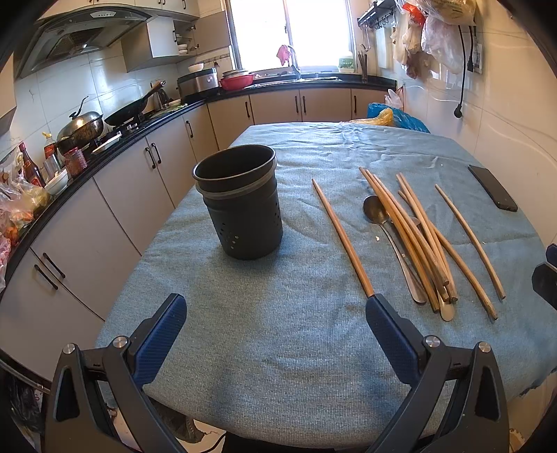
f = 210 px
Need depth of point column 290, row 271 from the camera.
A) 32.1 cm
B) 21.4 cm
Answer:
B) 21.4 cm
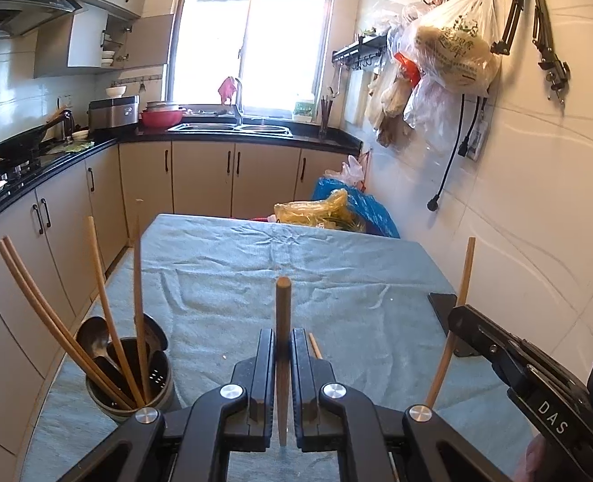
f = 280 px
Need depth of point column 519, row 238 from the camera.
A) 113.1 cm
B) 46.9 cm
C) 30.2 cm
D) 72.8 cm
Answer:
B) 46.9 cm
